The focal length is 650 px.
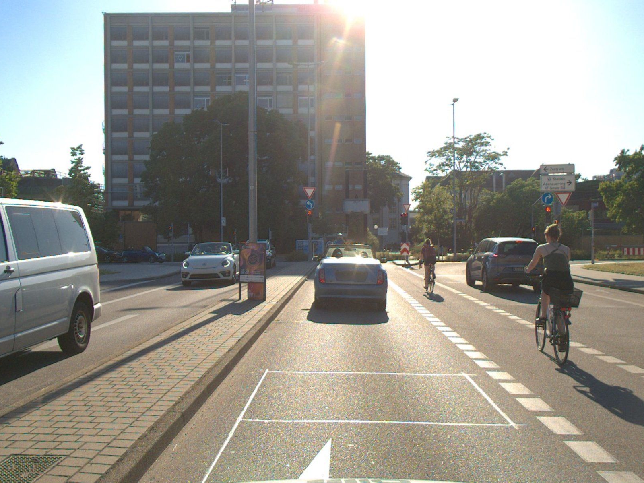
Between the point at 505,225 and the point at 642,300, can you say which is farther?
the point at 505,225

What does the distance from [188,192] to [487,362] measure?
7240cm

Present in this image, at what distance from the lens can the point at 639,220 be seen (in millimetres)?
70177

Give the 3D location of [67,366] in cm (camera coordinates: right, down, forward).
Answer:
(-301, 140, 770)

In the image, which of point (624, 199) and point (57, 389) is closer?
point (57, 389)

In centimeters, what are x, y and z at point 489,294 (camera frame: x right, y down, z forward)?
(489, 147, 1899)

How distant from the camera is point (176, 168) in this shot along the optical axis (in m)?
78.2

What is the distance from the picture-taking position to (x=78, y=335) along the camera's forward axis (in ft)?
28.7

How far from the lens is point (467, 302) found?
54.5ft

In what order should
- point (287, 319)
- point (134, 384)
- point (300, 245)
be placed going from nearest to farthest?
point (134, 384) < point (287, 319) < point (300, 245)

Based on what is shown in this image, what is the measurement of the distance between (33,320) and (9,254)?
810mm

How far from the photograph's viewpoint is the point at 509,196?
70923 millimetres

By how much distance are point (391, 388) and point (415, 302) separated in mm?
9600

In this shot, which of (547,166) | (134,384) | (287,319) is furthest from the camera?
(547,166)

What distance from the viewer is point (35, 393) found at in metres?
5.92

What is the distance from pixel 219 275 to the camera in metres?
22.1

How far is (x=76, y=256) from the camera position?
28.3 feet

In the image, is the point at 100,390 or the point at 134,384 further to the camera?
the point at 134,384

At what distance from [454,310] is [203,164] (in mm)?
67580

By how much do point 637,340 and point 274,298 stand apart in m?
7.80

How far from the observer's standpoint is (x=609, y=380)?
7275 millimetres

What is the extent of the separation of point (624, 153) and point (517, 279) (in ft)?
199

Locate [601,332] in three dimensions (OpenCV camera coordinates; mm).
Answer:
(4883, 1511, 11351)
